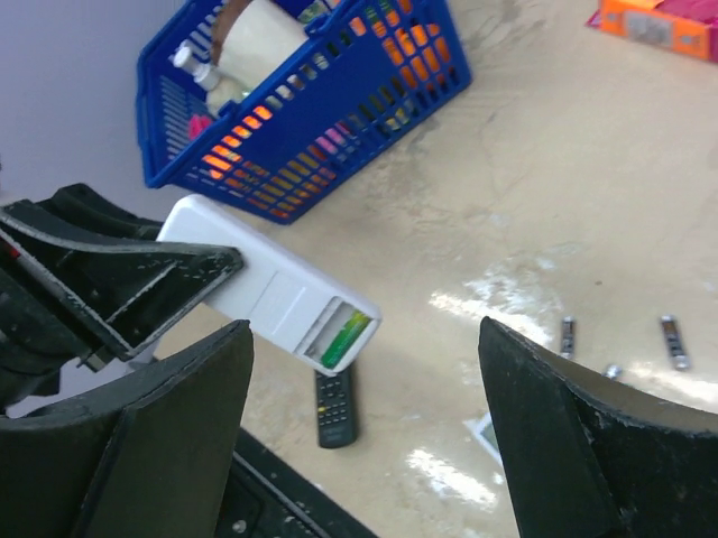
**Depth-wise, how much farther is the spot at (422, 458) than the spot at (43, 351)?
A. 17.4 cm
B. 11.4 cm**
A.

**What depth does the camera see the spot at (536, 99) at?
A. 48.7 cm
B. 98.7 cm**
A.

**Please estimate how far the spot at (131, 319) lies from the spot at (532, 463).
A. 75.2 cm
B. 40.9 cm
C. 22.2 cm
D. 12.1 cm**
C.

